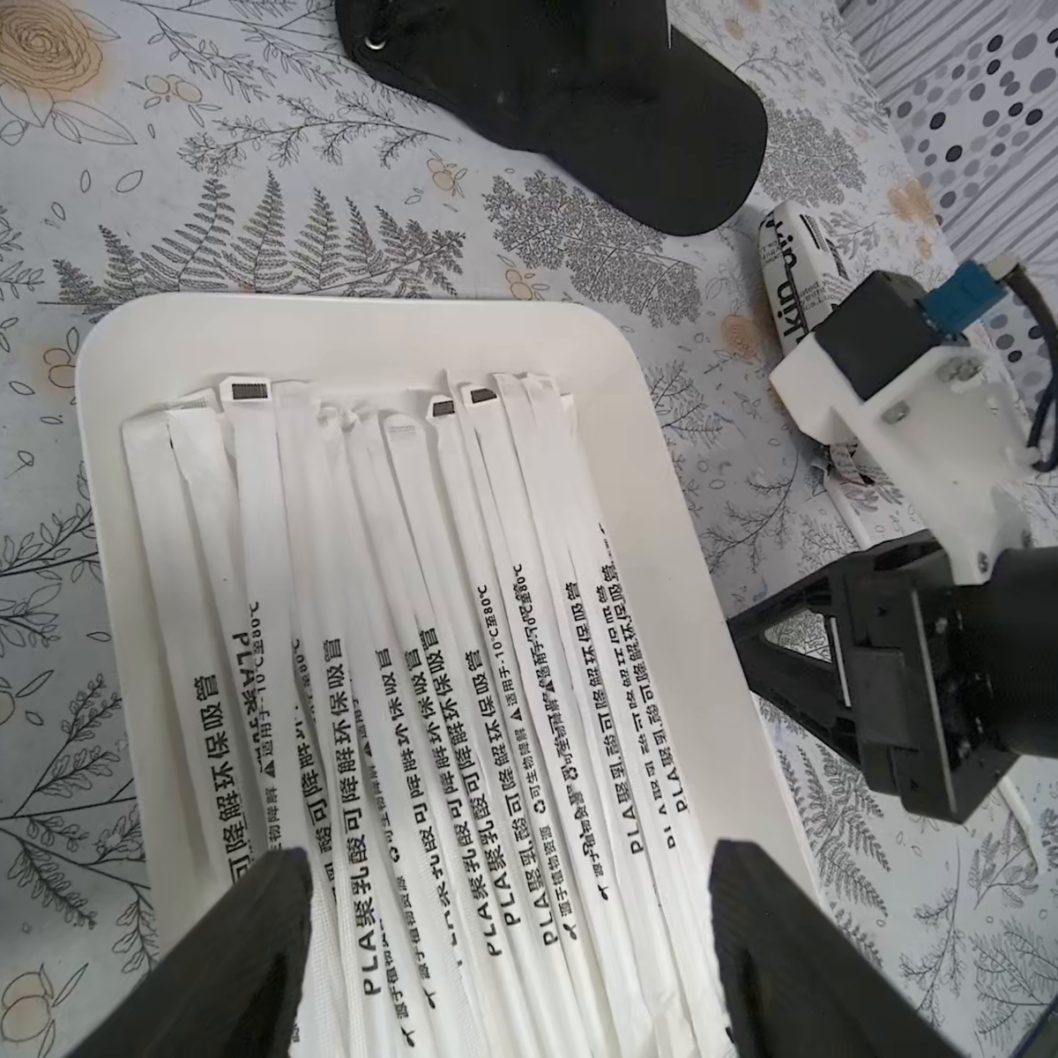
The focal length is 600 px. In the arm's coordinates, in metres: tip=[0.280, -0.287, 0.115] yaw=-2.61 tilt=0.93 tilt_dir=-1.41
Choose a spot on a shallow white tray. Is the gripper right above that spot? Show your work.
Shallow white tray: at (176, 339)
Spot straight below the gripper: (365, 830)
Error right in the picture ~ -0.070 m
Error up in the picture ~ 0.124 m
Picture right, in the arm's axes = (cos(yaw), sin(yaw)) = (cos(-2.61), sin(-2.61)) = (-0.862, -0.507)
Picture up, in the arm's axes = (-sin(yaw), cos(yaw)) = (0.507, -0.862)
Move = error right * picture right + error up * picture up = -0.070 * (-0.862, -0.507) + 0.124 * (0.507, -0.862) = (0.123, -0.071) m
Target = tip + move = (0.280, -0.287) + (0.123, -0.071) = (0.403, -0.358) m
Distance to move = sqrt(0.123**2 + (-0.071)**2) = 0.142 m
Lined up (within 0.02 m)? 0.142 >= 0.02, so no
